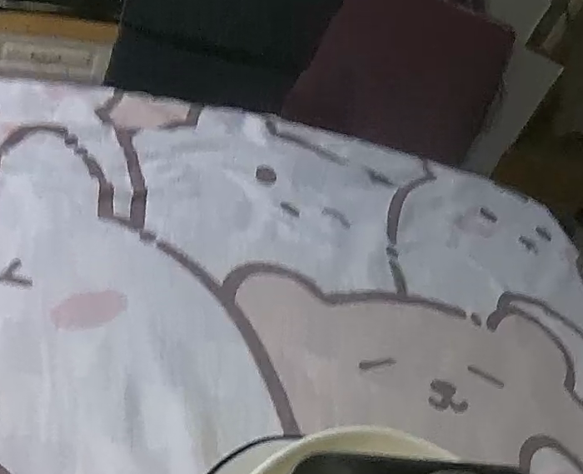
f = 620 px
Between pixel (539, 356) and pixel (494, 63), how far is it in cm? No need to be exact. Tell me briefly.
The estimated distance from pixel (539, 356) to pixel (494, 63) is 187 cm.

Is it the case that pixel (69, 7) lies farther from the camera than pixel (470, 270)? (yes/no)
Yes

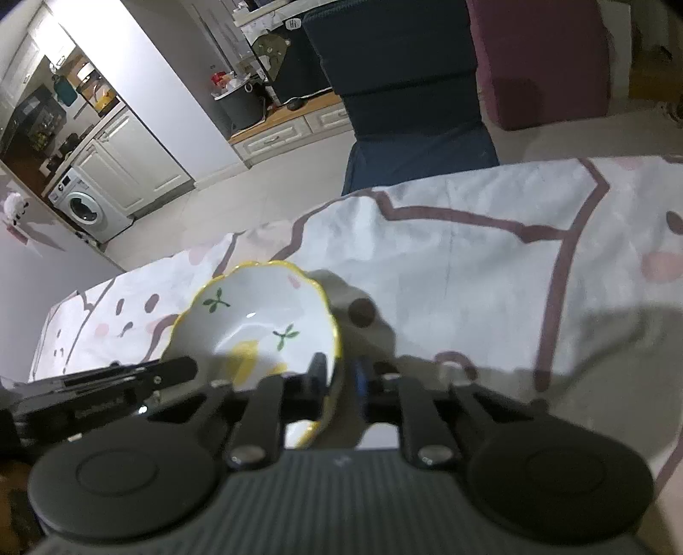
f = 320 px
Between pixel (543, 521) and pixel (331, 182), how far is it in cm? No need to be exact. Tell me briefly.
The estimated distance from pixel (543, 521) to pixel (331, 182) is 159 cm.

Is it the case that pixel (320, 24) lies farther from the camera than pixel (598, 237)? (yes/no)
Yes

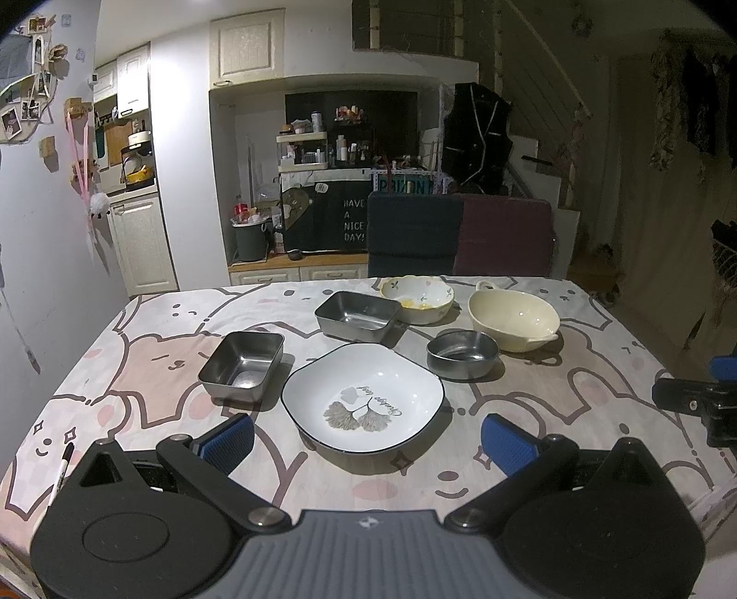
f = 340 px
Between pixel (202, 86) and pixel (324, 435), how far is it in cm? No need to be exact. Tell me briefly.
The estimated distance from pixel (202, 86) to pixel (324, 435) is 222 cm.

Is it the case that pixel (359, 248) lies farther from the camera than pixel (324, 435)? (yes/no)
Yes

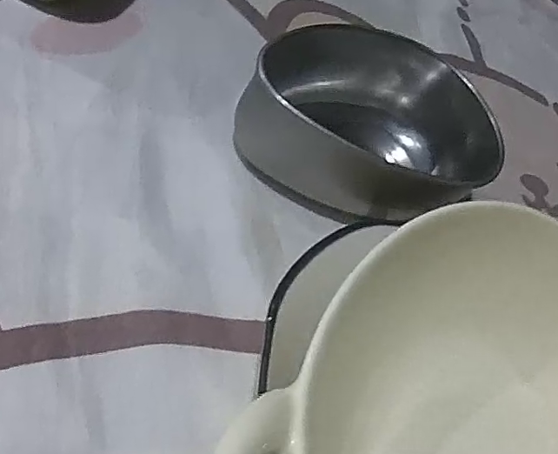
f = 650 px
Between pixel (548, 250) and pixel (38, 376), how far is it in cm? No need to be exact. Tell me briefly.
The estimated distance from pixel (548, 250) to pixel (38, 376) is 17 cm.

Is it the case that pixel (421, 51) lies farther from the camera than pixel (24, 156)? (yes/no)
Yes

